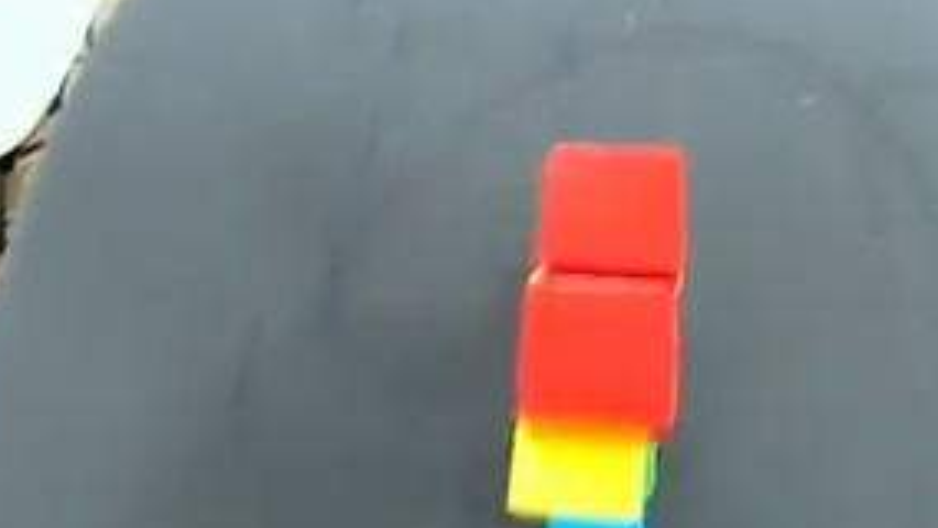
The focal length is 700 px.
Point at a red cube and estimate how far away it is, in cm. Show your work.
Pixel: (609, 196)
Edges: (544, 207), (686, 213)
Size in the image = sqrt((686 - 544)**2 + (213 - 207)**2) = 142 px
Physical size ~ 3.1 cm
Depth = focal length * physical size / size in the image = 700 * 3.1 / 142 = 15.3 cm
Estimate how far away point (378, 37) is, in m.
0.320
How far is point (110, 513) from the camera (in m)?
0.261
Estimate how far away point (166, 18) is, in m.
0.347
